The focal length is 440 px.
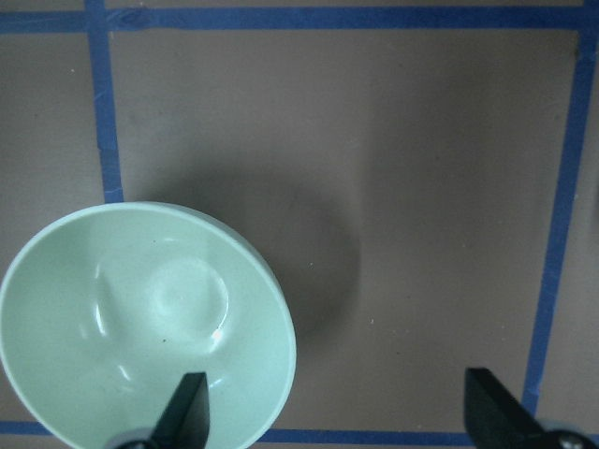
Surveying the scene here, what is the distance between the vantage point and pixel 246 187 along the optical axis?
0.226m

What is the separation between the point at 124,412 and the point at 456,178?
0.210 meters

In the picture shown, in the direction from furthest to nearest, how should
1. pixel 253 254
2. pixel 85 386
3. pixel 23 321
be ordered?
pixel 85 386 → pixel 23 321 → pixel 253 254

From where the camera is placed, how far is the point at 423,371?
25.1 cm

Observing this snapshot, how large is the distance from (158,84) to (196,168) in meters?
0.044

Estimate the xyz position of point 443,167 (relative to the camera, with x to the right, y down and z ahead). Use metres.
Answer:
(0.072, -0.029, 0.220)

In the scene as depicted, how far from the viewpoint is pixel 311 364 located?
0.252 metres

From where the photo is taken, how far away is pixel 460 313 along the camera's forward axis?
0.241 m

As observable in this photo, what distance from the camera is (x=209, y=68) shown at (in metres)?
0.211

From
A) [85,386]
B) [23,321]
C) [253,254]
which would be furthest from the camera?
[85,386]

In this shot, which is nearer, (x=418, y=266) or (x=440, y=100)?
(x=440, y=100)

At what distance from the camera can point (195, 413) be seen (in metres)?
0.128

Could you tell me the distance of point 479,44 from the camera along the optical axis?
20.4 cm

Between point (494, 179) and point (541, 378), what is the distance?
0.122m

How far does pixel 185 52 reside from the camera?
21.0cm

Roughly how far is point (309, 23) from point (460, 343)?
0.617ft

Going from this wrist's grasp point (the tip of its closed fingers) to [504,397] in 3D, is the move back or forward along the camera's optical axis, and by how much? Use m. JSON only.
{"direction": "back", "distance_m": 0.036}

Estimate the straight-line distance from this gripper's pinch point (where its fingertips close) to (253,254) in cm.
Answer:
5.8

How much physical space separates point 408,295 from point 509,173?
0.268 feet

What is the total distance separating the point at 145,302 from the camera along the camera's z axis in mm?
239

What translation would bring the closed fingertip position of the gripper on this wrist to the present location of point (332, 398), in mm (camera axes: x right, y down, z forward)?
(7, 46, 98)

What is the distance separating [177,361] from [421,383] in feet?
0.463

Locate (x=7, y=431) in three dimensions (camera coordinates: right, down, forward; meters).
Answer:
(-0.186, 0.132, 0.274)

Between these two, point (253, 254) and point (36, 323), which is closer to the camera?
point (253, 254)

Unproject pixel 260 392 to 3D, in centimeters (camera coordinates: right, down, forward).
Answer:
(-2.0, 8.1, 21.0)

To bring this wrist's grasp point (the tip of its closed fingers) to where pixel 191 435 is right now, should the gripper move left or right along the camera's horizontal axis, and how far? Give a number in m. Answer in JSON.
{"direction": "left", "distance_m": 0.043}
